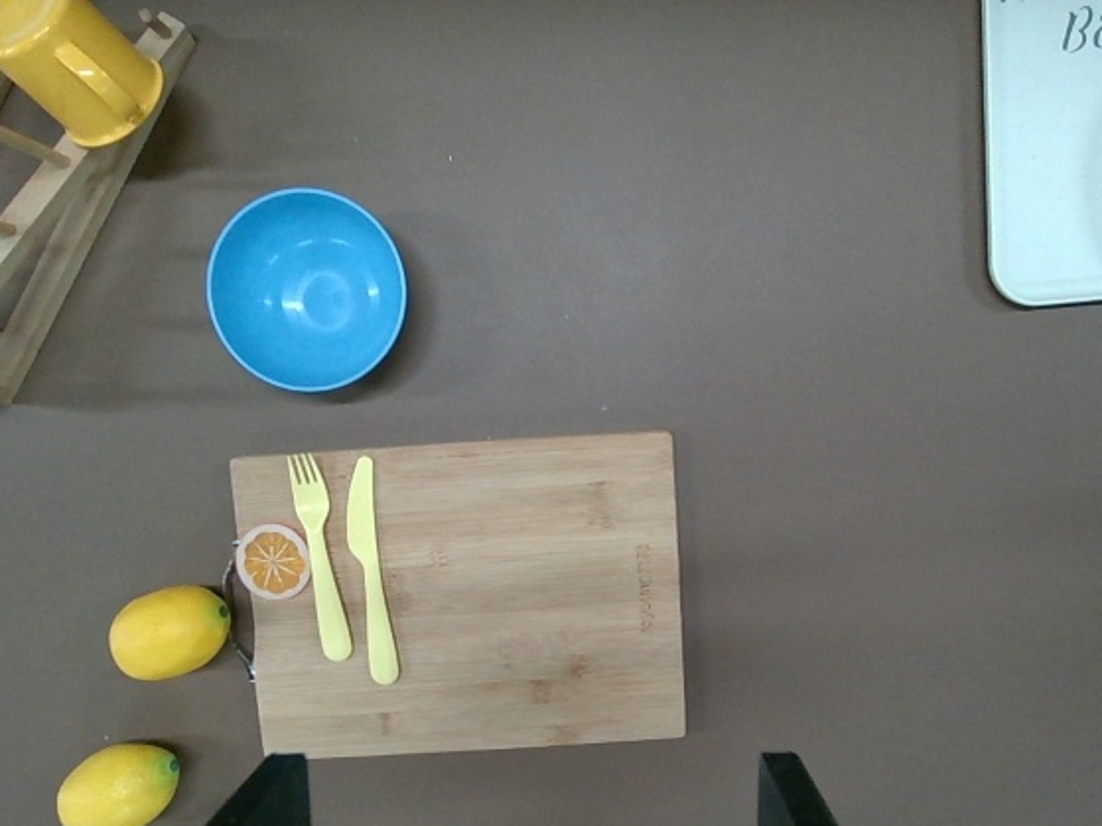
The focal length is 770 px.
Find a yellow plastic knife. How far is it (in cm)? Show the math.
Location: (361, 513)
Edges: (355, 465), (383, 682)
Apparent span = sqrt((383 - 355)**2 + (682 - 465)**2) = 219 px
Actual span ~ 16.6 cm
Depth = focal length * actual span / apparent span = 770 * 16.6 / 219 = 58.4 cm
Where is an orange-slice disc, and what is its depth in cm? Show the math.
Location: (273, 556)
Edges: (235, 561), (308, 561)
Apparent span = 308 - 235 = 73 px
Actual span ~ 5.5 cm
Depth = focal length * actual span / apparent span = 770 * 5.5 / 73 = 58.0 cm
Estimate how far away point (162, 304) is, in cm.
56.3
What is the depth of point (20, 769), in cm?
60.5
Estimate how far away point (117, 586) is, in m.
0.587
